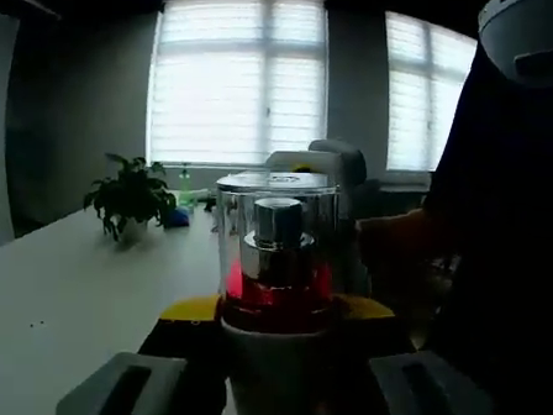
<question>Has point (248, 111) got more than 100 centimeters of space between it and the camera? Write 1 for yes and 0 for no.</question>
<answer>1</answer>
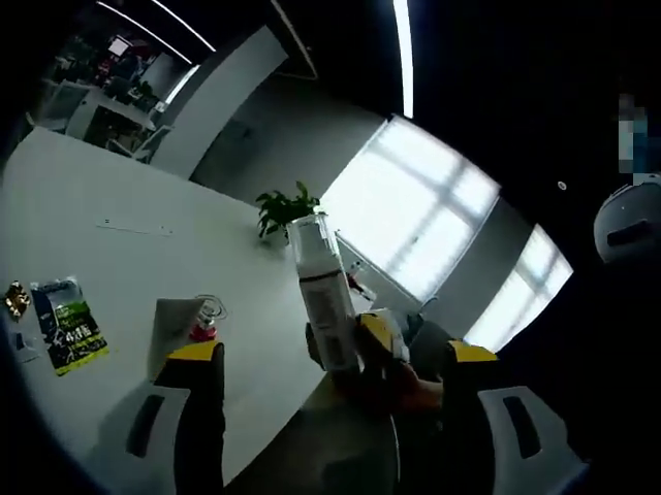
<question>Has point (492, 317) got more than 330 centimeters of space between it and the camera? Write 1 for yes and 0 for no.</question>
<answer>0</answer>
